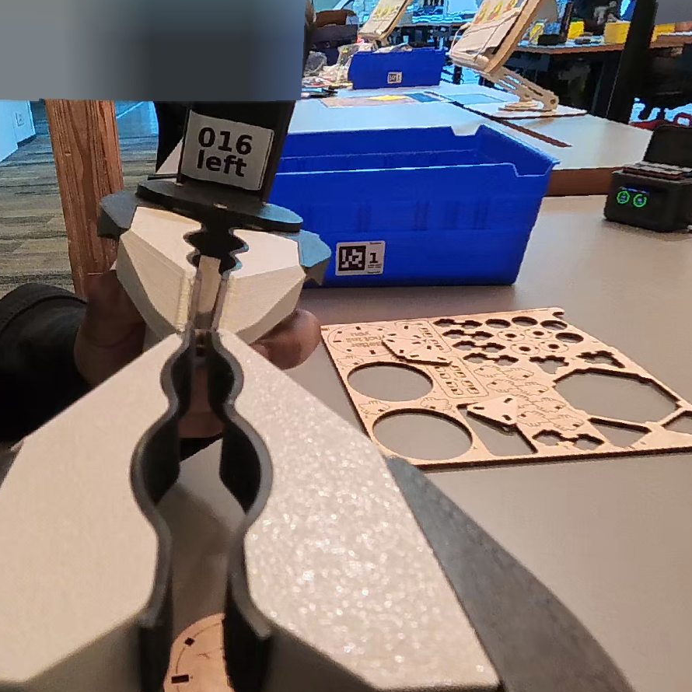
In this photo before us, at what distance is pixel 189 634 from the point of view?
22.7 centimetres

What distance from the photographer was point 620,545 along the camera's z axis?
30.2 centimetres

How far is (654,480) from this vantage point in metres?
0.348

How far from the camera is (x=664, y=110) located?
460.9cm

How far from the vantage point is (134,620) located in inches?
2.51

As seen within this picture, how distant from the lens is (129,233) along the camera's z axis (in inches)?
7.62

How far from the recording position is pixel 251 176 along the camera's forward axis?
29.0cm

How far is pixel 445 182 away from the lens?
52.8cm

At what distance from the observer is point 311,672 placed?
0.066m
